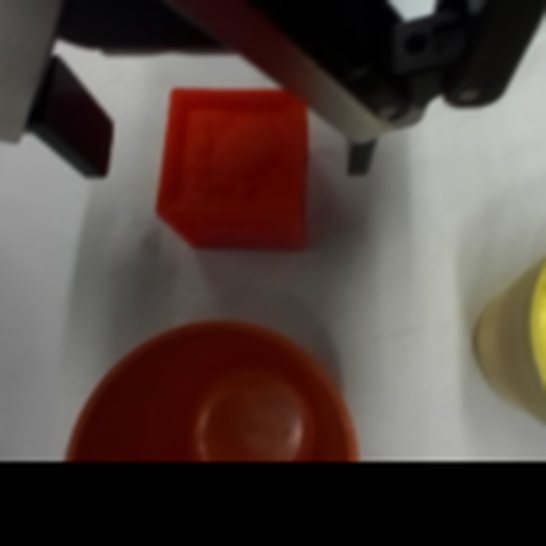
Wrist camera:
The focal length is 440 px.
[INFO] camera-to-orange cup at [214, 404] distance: 206 mm
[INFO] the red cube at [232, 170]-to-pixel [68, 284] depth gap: 48 mm
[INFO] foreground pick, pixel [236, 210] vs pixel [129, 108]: pixel [236, 210]
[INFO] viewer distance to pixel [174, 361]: 160 mm
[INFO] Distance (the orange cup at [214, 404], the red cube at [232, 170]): 104 mm
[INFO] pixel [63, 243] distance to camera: 228 mm
